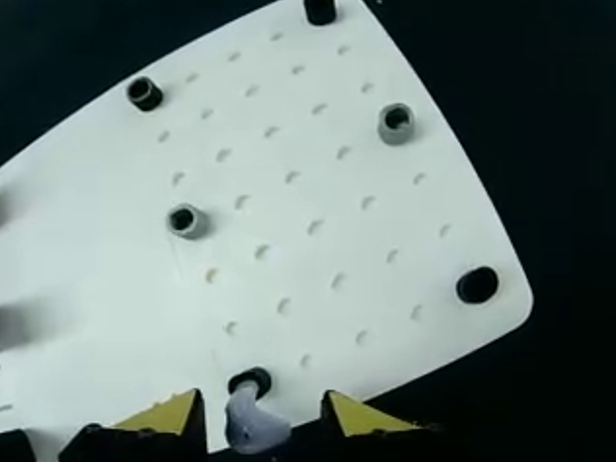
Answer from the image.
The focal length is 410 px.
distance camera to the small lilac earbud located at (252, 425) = 98 millimetres
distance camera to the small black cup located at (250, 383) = 121 millimetres
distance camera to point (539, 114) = 145 millimetres
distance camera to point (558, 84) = 146 millimetres
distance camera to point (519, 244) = 137 millimetres
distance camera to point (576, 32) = 149 millimetres
